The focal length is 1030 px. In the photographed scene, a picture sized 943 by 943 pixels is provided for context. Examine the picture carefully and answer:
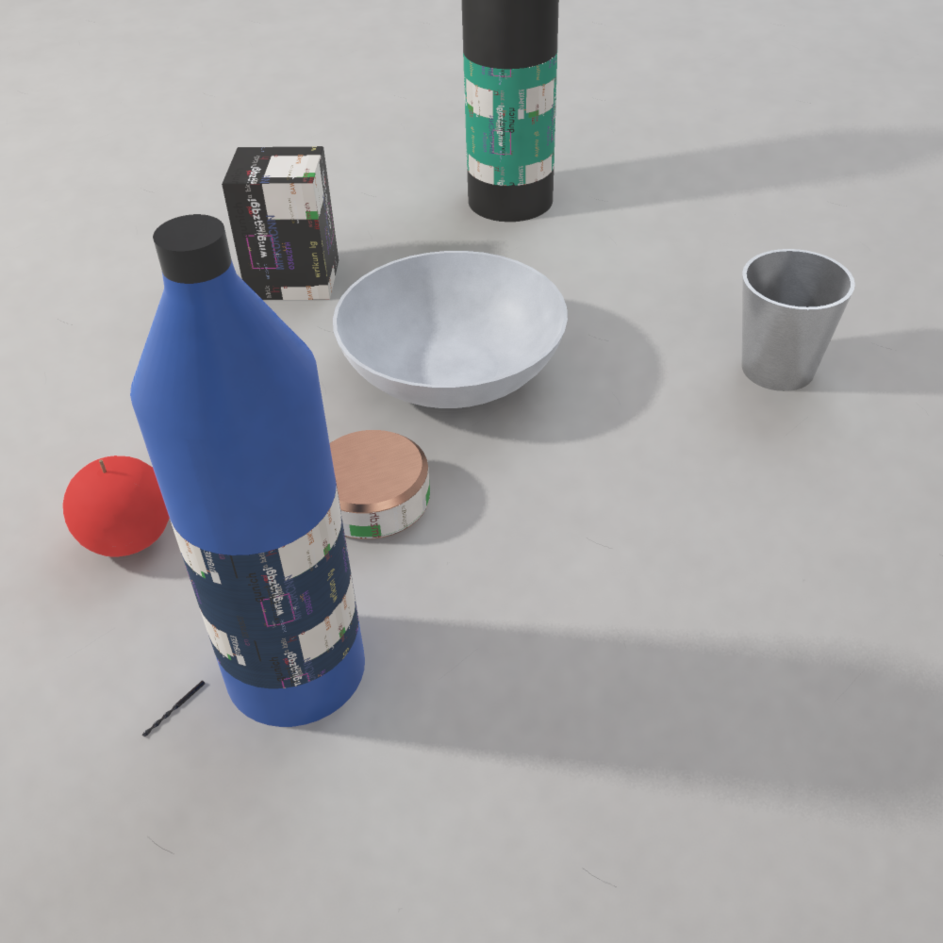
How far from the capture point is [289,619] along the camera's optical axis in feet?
1.815

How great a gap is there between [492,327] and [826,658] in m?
0.401

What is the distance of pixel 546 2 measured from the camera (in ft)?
2.960

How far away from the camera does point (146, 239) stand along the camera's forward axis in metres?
1.032

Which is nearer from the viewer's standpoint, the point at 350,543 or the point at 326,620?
the point at 326,620

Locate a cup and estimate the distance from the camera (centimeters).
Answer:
(785, 330), 78.5 centimeters

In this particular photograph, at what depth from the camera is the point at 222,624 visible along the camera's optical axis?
56.1 cm

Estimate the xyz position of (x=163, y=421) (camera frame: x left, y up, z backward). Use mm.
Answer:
(138, 22, -463)

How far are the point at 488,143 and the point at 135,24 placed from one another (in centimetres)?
75.0

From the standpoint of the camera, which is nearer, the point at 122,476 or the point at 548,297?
the point at 122,476

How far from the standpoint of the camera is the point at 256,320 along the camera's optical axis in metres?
0.460

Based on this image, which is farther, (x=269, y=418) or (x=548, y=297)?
(x=548, y=297)

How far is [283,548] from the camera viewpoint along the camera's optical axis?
51.8 cm

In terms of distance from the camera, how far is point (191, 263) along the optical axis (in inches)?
16.96

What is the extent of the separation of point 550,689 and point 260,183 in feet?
1.629

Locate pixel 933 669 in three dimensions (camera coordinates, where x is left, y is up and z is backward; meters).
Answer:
(-0.285, -0.122, -0.638)

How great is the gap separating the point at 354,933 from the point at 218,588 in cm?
19.0

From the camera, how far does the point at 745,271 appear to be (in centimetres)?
80.4
